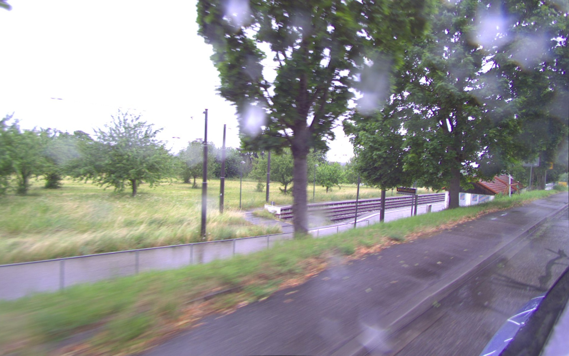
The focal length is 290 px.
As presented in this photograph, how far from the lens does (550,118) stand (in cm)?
1120

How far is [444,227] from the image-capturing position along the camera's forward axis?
7221mm

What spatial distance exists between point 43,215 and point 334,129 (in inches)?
747

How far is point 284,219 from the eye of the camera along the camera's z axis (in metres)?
25.0

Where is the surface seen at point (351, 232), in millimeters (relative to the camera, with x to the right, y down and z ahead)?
(5242, 4093, 21815)

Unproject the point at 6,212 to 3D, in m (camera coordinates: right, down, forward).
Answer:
(-16.52, 2.22, 17.74)

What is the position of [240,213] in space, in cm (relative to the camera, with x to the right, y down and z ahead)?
(-312, 294, 2298)

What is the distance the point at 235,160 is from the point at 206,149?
2412 inches

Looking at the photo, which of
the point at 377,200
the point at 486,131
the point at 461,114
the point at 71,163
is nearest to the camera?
the point at 486,131

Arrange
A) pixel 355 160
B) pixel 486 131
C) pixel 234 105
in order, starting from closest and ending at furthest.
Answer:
pixel 234 105
pixel 486 131
pixel 355 160

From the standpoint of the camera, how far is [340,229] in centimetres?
2237

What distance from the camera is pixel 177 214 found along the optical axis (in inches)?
818

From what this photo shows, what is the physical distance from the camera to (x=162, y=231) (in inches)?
607

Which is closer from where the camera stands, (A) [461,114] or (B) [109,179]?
(A) [461,114]

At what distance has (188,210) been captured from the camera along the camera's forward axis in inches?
888

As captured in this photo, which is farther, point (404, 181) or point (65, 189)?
point (65, 189)

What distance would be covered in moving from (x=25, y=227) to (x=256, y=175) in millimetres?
33799

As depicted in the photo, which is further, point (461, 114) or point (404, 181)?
point (404, 181)

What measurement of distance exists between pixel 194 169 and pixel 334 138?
1721 inches

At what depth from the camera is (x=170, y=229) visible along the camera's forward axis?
50.6ft

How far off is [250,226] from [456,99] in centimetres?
1546

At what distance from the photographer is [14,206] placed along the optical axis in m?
19.3

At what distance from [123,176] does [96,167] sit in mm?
2627
